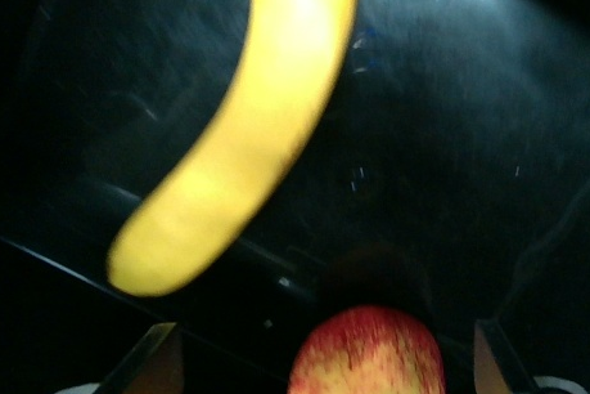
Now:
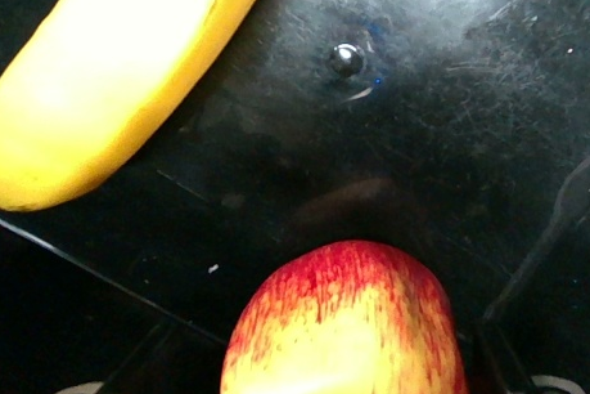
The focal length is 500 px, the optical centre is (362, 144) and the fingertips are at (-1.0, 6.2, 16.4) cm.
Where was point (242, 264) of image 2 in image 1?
[288, 319]
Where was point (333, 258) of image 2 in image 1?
[356, 321]
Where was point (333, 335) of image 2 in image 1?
[360, 378]
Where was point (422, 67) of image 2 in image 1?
[412, 184]
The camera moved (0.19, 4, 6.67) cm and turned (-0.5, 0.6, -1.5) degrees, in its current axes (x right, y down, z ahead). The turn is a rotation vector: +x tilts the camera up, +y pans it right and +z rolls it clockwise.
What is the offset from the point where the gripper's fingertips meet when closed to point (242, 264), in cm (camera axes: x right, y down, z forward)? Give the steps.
Same point in image 1: (288, 319)
Lens distortion: small
Without the rotation = (288, 319) rotated by (0.5, -0.6, 1.5) degrees = (278, 312)
Disparity in y = 312 − 264 = 48 px
Pixels from centre = 312 − 144 = 168 px
Depth = (focal length × move down − pixels from centre × move ahead) ÷ disparity = (500 × 4 − 168 × 6.67) ÷ 48 = (2000 − 1120.56) ÷ 48 = 879.44 ÷ 48 = 18.3 cm
Right of the camera = (x − centre x) × depth ÷ focal length = (242 − 362) × 18.3 ÷ 500 = -4.4 cm
Down from the camera = (y − centre y) × depth ÷ focal length = (264 − 144) × 18.3 ÷ 500 = 4.4 cm
Offset = (right, down, depth) − fingertips = (-4.4, 4.4, 18.3) − (-1.0, 6.2, 16.4) = (-3.4, -1.8, 1.9) cm
Between the fingers? no
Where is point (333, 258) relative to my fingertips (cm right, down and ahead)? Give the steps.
Same point in image 1: (356, 321)
Lens distortion: small
Without the rotation = (356, 321) rotated by (0.5, -0.6, 1.5) degrees = (346, 316)
Disparity in y = 316 − 258 = 58 px
Pixels from centre = 316 − 144 = 172 px
Depth = (focal length × move down − pixels from centre × move ahead) ÷ disparity = (500 × 4 − 172 × 6.67) ÷ 58 = (2000 − 1147.24) ÷ 58 = 852.76 ÷ 58 = 14.7 cm
Right of the camera = (x − centre x) × depth ÷ focal length = (333 − 362) × 14.7 ÷ 500 = -0.9 cm
Down from the camera = (y − centre y) × depth ÷ focal length = (258 − 144) × 14.7 ÷ 500 = 3.4 cm
Offset = (right, down, depth) − fingertips = (-0.9, 3.4, 14.7) − (-1.0, 6.2, 16.4) = (0.1, -2.8, -1.7) cm
Between the fingers? no
